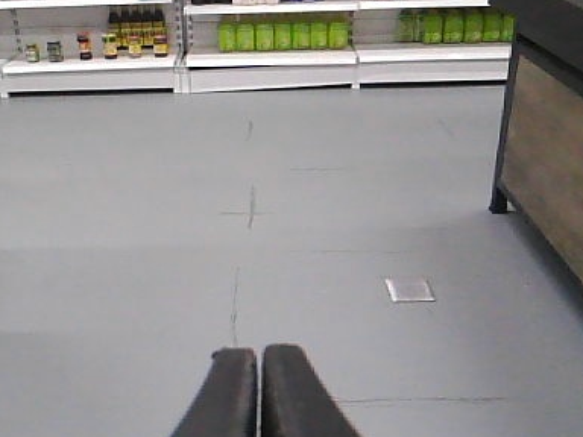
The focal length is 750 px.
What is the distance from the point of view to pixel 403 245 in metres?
2.305

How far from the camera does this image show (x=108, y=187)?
107.93 inches

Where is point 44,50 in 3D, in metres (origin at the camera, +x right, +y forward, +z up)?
(-1.379, 4.140, 0.939)

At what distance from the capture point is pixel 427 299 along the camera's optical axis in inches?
79.11

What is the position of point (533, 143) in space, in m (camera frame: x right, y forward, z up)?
(0.667, 2.127, 0.208)

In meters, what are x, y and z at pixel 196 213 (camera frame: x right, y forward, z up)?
(-0.322, 2.525, 0.018)

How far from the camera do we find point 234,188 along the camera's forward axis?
2717mm

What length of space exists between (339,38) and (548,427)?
9.373ft

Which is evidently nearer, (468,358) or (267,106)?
(468,358)

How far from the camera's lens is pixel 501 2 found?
7.135ft

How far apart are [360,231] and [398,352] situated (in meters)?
0.668

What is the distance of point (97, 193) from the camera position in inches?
106.19

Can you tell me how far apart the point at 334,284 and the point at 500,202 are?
29.02 inches

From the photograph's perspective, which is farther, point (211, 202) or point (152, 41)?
point (152, 41)

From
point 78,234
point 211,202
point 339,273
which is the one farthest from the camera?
point 211,202

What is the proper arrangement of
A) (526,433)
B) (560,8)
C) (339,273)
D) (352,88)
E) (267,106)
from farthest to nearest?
(352,88), (267,106), (339,273), (560,8), (526,433)

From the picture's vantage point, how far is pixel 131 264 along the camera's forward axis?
7.185ft

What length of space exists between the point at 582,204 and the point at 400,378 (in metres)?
0.604

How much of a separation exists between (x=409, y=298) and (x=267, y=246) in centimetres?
49.3

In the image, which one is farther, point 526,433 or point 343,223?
point 343,223

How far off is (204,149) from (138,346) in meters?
1.438

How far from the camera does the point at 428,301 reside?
200.2cm

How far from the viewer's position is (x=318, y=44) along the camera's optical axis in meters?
4.063
